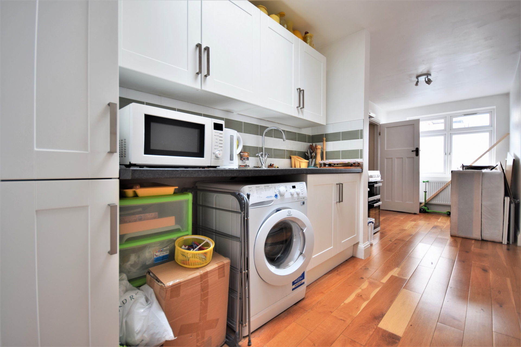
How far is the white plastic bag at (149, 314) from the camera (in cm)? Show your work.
Edges: (124, 273), (124, 344)
Real span ≈ 28.9 cm
Apparent span = 344 - 273 = 71 px
Focal length ≈ 220 px
Depth = focal length × real span / apparent span = 220 × 28.9 / 71 = 89.5 cm
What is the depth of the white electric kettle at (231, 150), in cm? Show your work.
Edges: (234, 130), (227, 168)
Real span ≈ 27.5 cm
Apparent span = √((234 - 227)² + (168 - 130)²) = 39 px
Depth = focal length × real span / apparent span = 220 × 27.5 / 39 = 155.1 cm
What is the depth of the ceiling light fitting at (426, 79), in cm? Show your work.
Edges: (416, 80), (432, 80)
Real span ≈ 26.4 cm
Apparent span = 432 - 416 = 16 px
Depth = focal length × real span / apparent span = 220 × 26.4 / 16 = 363.0 cm
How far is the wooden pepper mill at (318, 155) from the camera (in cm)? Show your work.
Edges: (319, 145), (318, 167)
Real span ≈ 26.4 cm
Apparent span = √((319 - 318)² + (167 - 145)²) = 22 px
Depth = focal length × real span / apparent span = 220 × 26.4 / 22 = 264.0 cm
